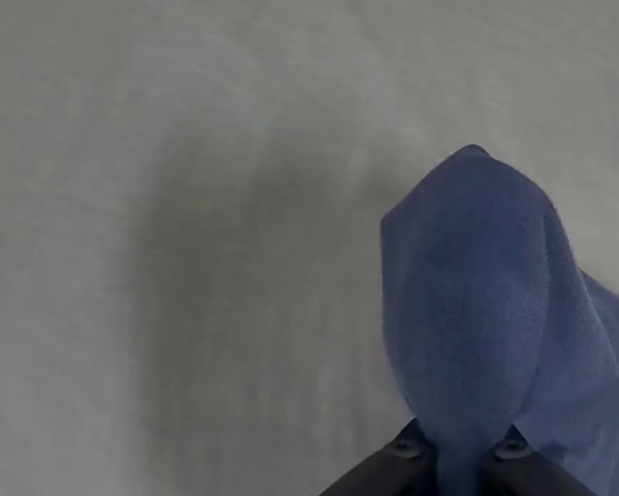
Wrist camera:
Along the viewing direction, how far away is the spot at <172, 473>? About 167mm
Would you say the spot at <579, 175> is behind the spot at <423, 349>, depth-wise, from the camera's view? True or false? True
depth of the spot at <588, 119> About 267mm
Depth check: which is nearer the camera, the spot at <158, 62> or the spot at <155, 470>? The spot at <155, 470>
